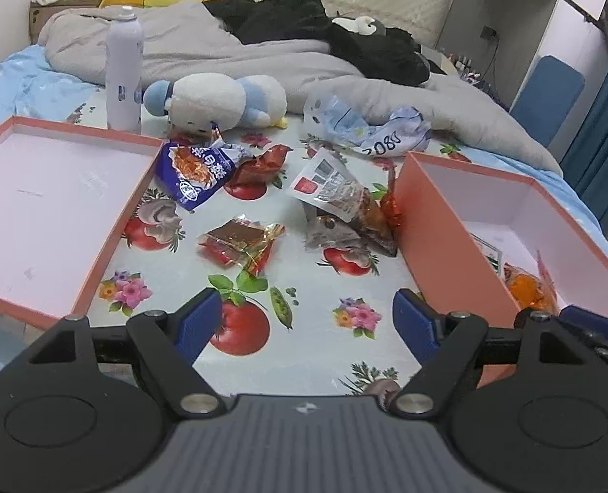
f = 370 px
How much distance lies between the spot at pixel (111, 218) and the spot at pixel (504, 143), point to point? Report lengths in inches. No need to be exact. 39 inches
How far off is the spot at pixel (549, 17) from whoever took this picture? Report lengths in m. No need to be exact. 1.37 metres
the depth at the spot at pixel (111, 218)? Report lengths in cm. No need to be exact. 42 centimetres
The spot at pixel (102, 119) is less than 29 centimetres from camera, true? nope
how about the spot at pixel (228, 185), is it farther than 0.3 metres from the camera yep
